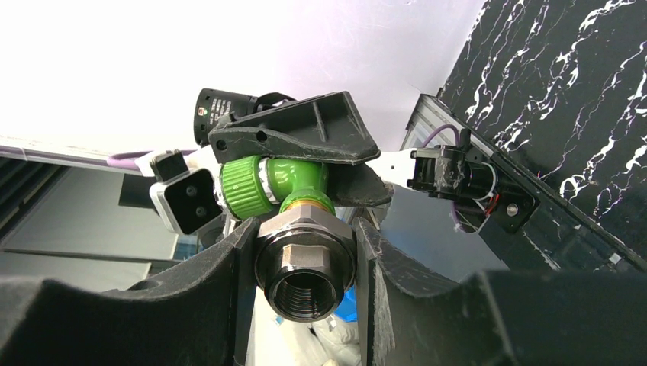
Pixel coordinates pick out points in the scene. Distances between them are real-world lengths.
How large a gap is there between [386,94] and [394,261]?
73.7 centimetres

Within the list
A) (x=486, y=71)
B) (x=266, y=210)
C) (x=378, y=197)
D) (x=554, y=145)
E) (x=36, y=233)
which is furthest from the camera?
(x=36, y=233)

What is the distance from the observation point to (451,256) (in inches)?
24.64

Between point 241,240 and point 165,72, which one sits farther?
point 165,72

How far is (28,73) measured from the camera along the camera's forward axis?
24.89 inches

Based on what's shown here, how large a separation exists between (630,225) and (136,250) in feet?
11.494

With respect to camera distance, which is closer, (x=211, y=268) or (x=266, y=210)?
(x=211, y=268)

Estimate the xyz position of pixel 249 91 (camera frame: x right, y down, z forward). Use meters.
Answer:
(-0.162, -0.209, 0.722)

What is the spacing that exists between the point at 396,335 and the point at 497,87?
61.7 centimetres

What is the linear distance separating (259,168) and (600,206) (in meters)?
0.416

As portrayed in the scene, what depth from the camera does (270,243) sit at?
0.121 m

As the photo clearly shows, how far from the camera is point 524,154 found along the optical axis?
50.2 centimetres

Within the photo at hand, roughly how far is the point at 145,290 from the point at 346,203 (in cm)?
13.4

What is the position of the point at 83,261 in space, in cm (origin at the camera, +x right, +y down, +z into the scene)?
(-215.4, 66.9, 292.9)

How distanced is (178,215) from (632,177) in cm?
46.6

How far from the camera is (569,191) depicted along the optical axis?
0.428m

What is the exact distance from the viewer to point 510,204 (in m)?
0.507

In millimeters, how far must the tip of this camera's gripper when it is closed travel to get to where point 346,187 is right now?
52

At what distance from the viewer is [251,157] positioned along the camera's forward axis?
20.4cm

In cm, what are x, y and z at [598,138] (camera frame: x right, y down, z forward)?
(33.9, -5.9, 40.4)

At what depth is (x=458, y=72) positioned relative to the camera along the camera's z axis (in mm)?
684

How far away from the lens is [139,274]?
2.977m

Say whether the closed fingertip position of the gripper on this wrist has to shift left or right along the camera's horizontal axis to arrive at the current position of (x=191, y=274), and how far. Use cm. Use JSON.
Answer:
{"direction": "left", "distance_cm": 2.6}

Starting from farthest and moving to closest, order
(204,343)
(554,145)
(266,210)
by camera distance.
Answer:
(554,145) > (266,210) > (204,343)

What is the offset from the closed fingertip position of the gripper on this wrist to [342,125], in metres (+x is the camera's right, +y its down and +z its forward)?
(0.020, -0.056, 0.060)

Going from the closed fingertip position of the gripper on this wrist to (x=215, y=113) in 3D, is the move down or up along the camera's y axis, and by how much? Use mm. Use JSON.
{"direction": "up", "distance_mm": 83}

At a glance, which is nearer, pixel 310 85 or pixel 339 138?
pixel 339 138
